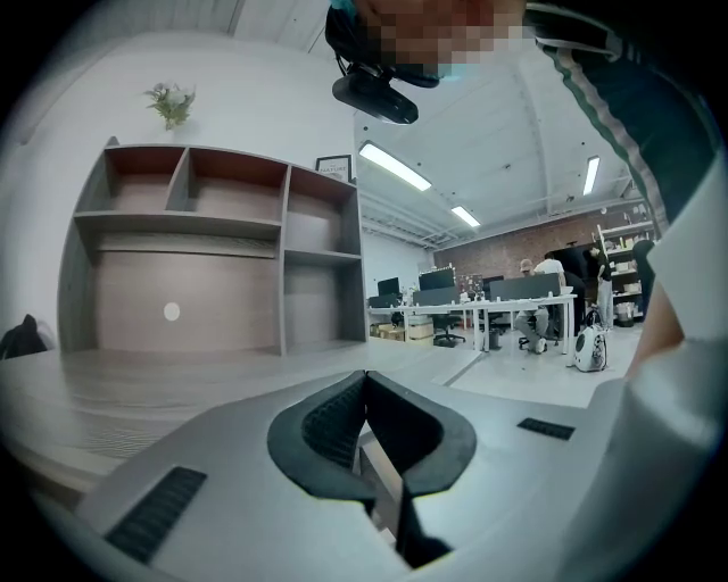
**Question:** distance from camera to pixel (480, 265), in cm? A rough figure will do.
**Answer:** The camera sees pixel (480, 265) at a depth of 454cm.

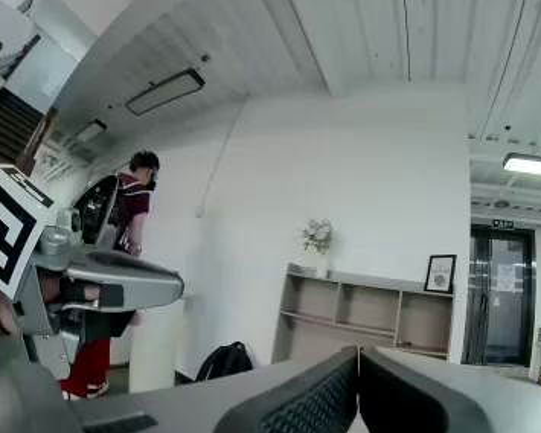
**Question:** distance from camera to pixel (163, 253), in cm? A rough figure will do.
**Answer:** The camera sees pixel (163, 253) at a depth of 214cm.

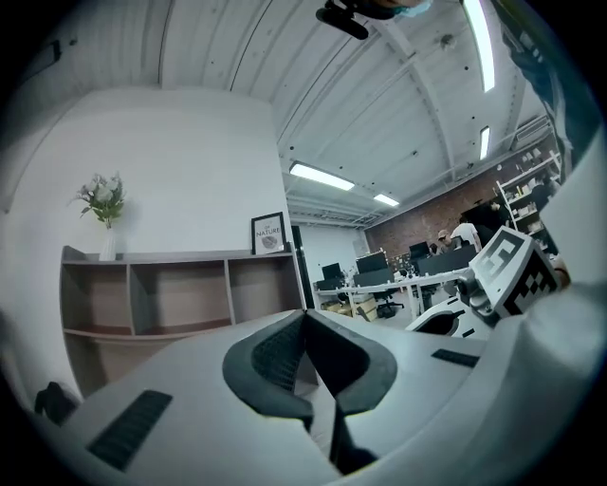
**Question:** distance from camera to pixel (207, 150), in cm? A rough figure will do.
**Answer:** The camera sees pixel (207, 150) at a depth of 63cm.

